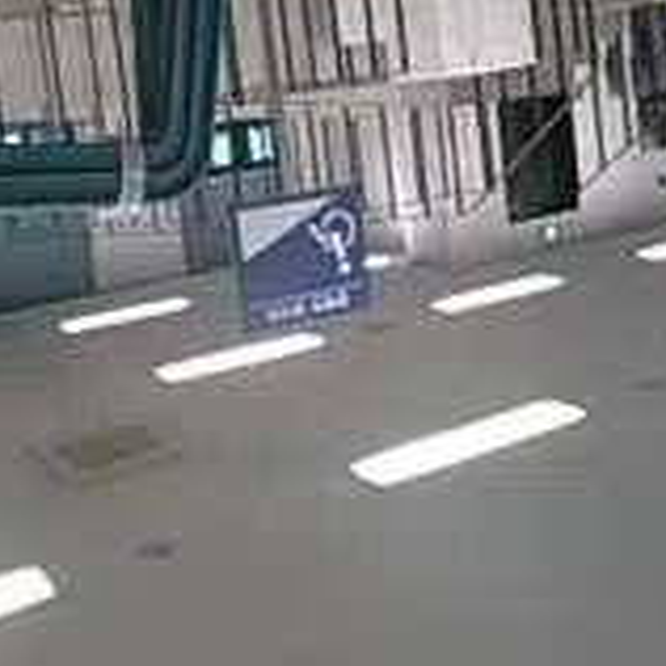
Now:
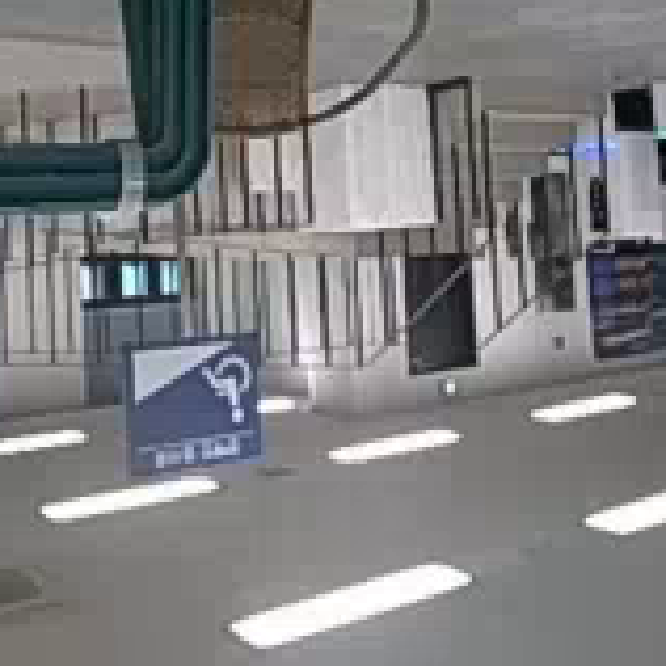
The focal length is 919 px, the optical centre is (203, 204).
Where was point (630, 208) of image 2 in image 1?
out of view
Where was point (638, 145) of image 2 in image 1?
out of view
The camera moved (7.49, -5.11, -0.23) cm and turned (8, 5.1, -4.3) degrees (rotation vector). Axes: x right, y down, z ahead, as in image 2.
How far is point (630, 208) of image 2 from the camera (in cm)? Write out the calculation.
Match in image 1: out of view, so can't triangulate
Depth ≈ 607.2 cm
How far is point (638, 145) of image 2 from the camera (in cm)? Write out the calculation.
Match in image 1: out of view, so can't triangulate
Depth ≈ 598.2 cm
